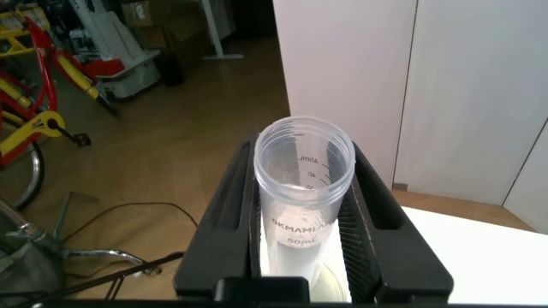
**Question:** Farther one, pixel 336,140 or pixel 135,251?
**Answer:** Pixel 135,251.

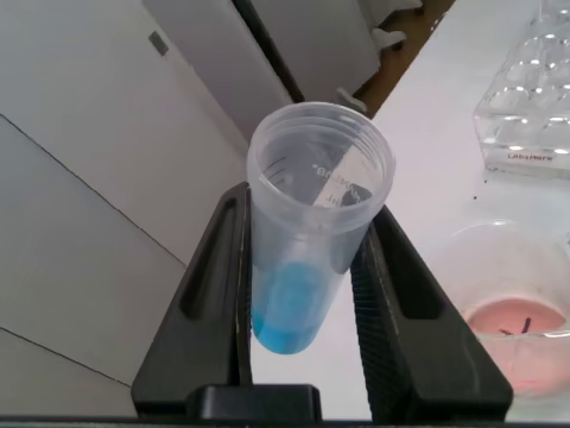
**Question:** Farther one, pixel 306,70 or pixel 404,186?
**Answer:** Pixel 306,70.

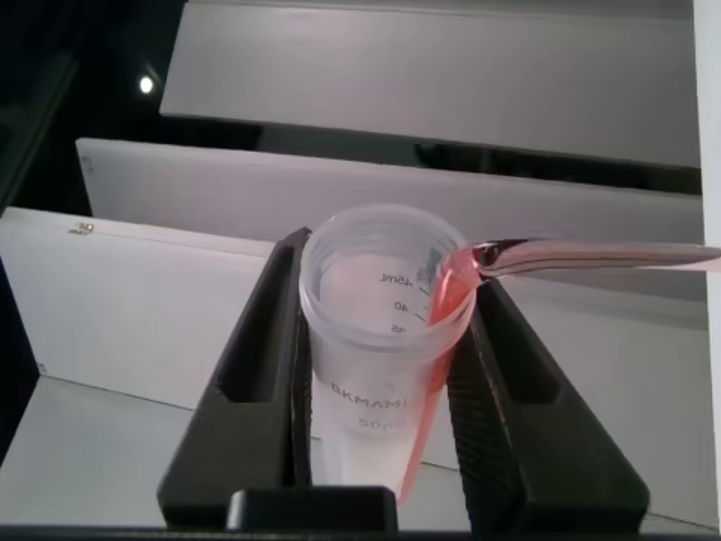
**Question:** Farther one, pixel 14,51 or pixel 263,99?
**Answer:** Pixel 14,51.

